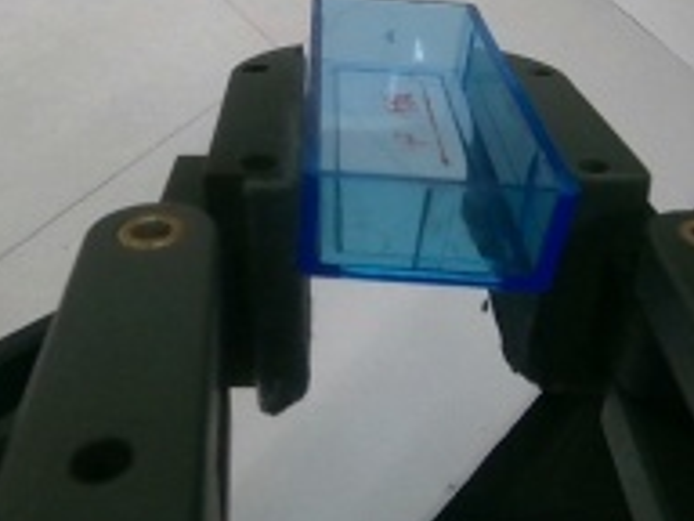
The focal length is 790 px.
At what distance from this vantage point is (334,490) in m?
0.174

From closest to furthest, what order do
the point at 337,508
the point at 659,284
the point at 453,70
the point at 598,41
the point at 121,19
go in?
1. the point at 659,284
2. the point at 453,70
3. the point at 337,508
4. the point at 121,19
5. the point at 598,41

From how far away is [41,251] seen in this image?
179 millimetres

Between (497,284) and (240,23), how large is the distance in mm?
147

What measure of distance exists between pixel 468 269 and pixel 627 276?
0.059 ft

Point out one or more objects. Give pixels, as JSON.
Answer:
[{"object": "blue cap", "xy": [428, 146]}]

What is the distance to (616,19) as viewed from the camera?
0.240 metres

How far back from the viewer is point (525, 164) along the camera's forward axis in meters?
0.095

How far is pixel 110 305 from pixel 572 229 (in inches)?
2.02

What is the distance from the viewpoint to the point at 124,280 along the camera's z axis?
0.074 meters

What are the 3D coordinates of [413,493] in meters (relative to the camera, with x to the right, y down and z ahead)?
(0.015, 0.051, 0.177)

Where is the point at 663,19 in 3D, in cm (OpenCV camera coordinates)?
(10.0, -7.6, 24.4)

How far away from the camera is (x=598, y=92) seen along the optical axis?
228 millimetres

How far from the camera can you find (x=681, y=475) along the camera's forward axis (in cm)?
8.1

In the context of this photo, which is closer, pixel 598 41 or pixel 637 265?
pixel 637 265

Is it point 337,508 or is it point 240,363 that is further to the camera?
point 337,508

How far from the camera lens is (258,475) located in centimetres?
17.1

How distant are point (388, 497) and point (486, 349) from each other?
42 millimetres
